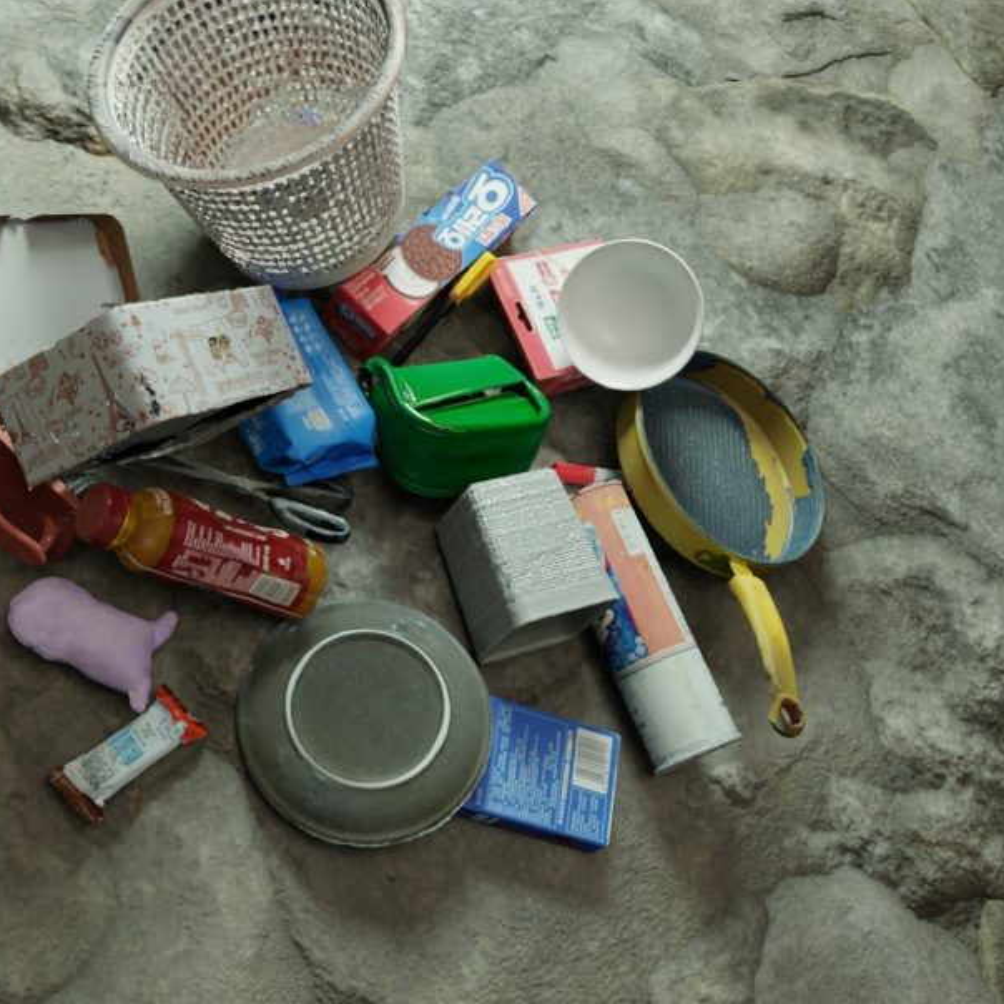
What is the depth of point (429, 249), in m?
1.209
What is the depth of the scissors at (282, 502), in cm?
108.7
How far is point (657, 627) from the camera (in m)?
1.118
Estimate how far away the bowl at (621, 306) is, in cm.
122.2
